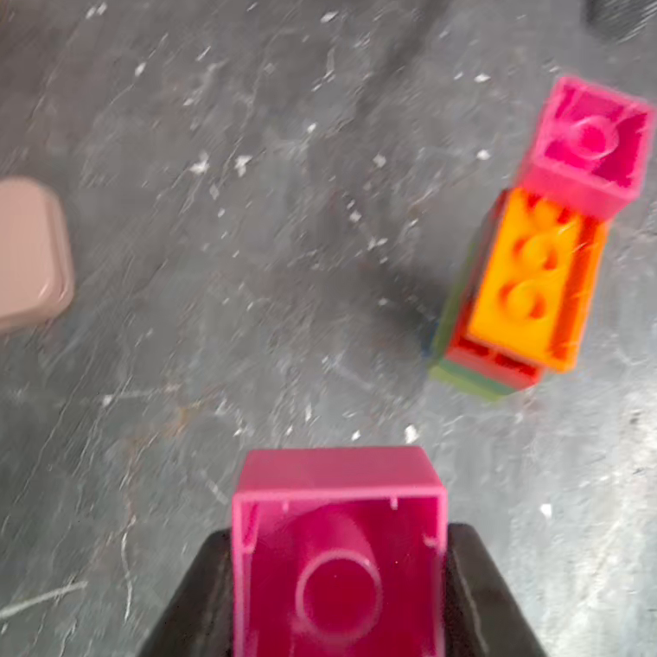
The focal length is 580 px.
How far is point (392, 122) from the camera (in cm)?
34.6
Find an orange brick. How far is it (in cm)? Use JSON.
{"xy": [535, 287], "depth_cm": 18.2}
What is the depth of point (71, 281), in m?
0.301
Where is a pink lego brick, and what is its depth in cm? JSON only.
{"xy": [587, 161], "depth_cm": 17.5}
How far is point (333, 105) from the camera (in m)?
0.349
